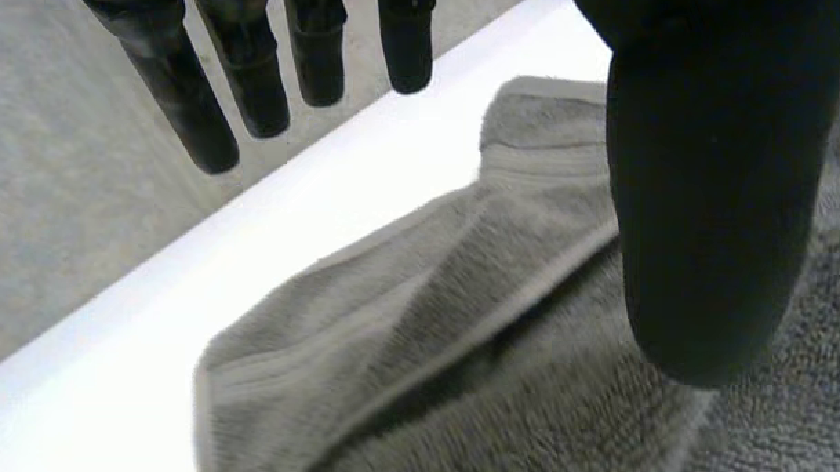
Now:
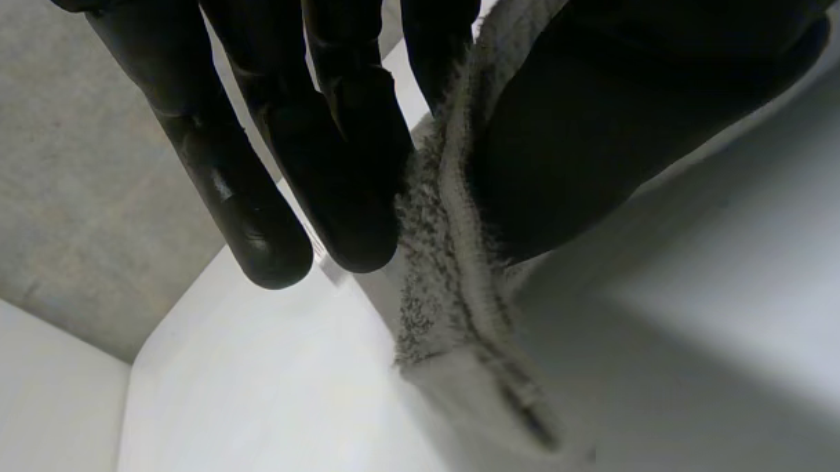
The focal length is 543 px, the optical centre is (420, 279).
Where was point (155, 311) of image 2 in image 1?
out of view
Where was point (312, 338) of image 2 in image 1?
out of view
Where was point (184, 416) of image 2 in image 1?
out of view
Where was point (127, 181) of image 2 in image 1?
out of view
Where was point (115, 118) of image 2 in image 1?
out of view
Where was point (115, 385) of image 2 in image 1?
out of view
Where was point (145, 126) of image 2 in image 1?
out of view
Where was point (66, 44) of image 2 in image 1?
out of view
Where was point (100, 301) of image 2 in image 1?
out of view
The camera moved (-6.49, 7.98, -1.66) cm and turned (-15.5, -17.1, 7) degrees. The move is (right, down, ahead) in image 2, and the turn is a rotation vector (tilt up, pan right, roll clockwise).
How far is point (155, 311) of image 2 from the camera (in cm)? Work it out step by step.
Same point in image 1: out of view, so can't triangulate
Depth ≈ 68.8 cm
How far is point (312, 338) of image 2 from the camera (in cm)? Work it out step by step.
Same point in image 1: out of view, so can't triangulate
Depth ≈ 38.9 cm
